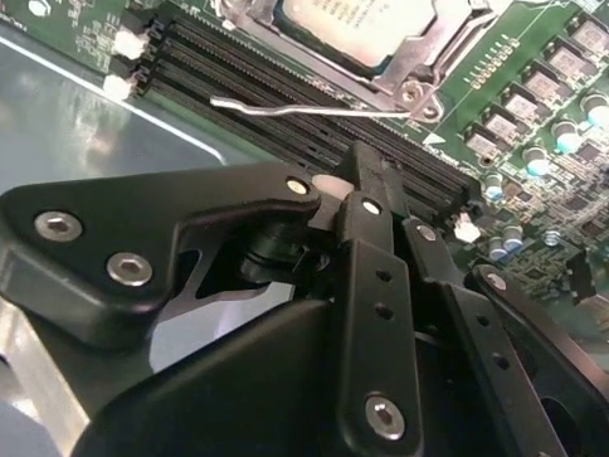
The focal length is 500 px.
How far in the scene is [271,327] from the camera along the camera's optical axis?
0.079 m

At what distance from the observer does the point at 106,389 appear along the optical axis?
67 millimetres

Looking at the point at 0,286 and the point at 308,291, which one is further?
the point at 308,291

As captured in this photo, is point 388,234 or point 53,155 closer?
point 388,234

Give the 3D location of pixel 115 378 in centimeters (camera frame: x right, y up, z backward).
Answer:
(-2.5, -2.0, -6.9)

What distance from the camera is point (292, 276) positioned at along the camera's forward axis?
11.3cm

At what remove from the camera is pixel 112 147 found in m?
0.195

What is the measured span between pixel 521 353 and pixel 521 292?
0.056 feet

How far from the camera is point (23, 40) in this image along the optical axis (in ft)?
0.662

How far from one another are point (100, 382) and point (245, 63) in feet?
0.479

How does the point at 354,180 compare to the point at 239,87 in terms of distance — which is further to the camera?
the point at 239,87

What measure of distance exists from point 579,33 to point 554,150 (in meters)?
0.052

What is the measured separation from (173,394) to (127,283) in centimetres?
1.6

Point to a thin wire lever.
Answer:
(310, 108)

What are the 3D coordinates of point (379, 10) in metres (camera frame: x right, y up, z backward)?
(0.024, 0.071, -0.156)

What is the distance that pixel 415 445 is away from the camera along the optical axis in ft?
0.206

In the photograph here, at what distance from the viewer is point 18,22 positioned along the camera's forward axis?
0.199 metres

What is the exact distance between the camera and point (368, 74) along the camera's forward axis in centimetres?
17.4
